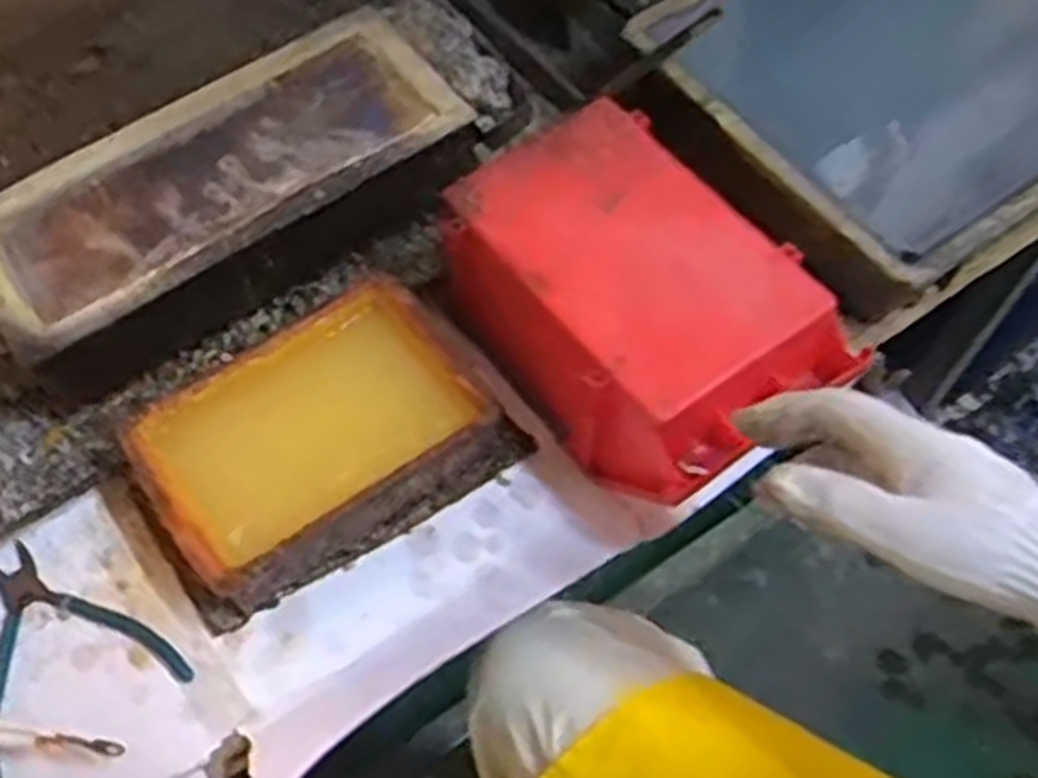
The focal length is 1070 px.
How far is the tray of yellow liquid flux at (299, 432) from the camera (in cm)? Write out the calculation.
Edge pixels: (162, 542), (466, 364)
True size ≈ 22.1 cm
Apparent size = √((466 − 162)² + (542 − 364)²) = 352 px
Distance = focal length × true size / apparent size = 1070 × 22.1 / 352 = 67.2 cm
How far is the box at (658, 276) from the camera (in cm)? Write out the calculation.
Edge pixels: (508, 150), (748, 450)
True size ≈ 24.1 cm
Apparent size = √((748 − 508)² + (450 − 150)²) = 384 px
Distance = focal length × true size / apparent size = 1070 × 24.1 / 384 = 67.2 cm
